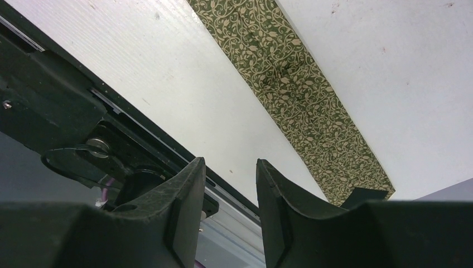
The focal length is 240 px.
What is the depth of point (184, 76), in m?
0.24
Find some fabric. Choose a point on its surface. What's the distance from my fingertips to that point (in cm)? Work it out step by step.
Where the fingertips would meet: at (229, 163), depth ≈ 14.9 cm
Fabric: at (247, 24), depth ≈ 21.1 cm
Forward = object depth - fingertip depth = 21.1 - 14.9 = 6.2 cm
Right of the fingertips ≈ 1.4 cm
Down from the fingertips ≈ -11.3 cm
Distance = √(forward² + right² + down²) = √(6.2² + 1.4² + (-11.3)²) = 13.0 cm
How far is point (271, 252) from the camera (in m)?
0.09
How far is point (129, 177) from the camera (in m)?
0.32
